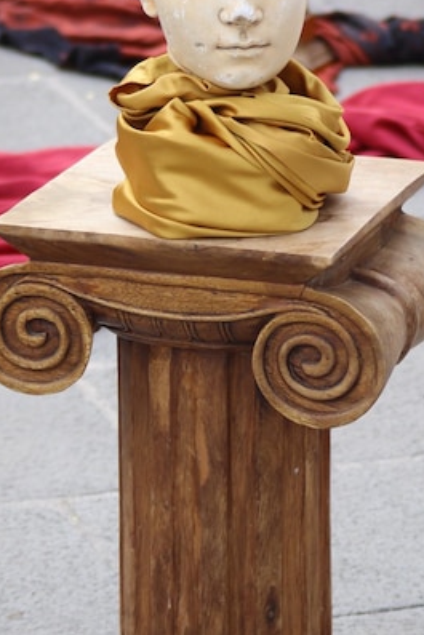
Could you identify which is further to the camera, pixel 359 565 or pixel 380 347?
pixel 359 565

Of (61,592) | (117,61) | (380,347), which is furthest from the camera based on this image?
(117,61)

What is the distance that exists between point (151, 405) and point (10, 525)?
161cm

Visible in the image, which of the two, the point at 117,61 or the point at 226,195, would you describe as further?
the point at 117,61

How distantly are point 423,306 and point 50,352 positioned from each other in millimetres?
491

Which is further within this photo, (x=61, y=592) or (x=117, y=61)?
(x=117, y=61)

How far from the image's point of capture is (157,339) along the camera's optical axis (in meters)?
4.42

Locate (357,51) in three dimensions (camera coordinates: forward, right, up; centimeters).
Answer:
(1021, 42, 77)

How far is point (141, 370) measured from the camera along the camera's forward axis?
4.54m

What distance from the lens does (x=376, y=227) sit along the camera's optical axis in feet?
14.9

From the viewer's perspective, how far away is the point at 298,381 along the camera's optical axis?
13.9 ft

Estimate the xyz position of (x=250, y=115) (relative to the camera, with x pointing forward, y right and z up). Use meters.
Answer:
(4.31, 0.05, 0.25)

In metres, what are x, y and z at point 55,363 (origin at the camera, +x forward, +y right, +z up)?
(4.47, -0.20, -0.06)

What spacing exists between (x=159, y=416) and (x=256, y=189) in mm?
398

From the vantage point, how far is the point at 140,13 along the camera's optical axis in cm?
1060

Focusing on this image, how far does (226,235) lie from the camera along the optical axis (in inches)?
168

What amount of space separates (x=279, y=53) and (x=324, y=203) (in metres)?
0.28

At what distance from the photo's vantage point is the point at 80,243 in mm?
4330

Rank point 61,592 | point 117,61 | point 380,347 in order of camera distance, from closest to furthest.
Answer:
1. point 380,347
2. point 61,592
3. point 117,61

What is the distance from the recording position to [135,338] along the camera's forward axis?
4.46m

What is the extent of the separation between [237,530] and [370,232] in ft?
1.43

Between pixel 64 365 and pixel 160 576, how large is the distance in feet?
1.20

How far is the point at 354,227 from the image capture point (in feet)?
14.3
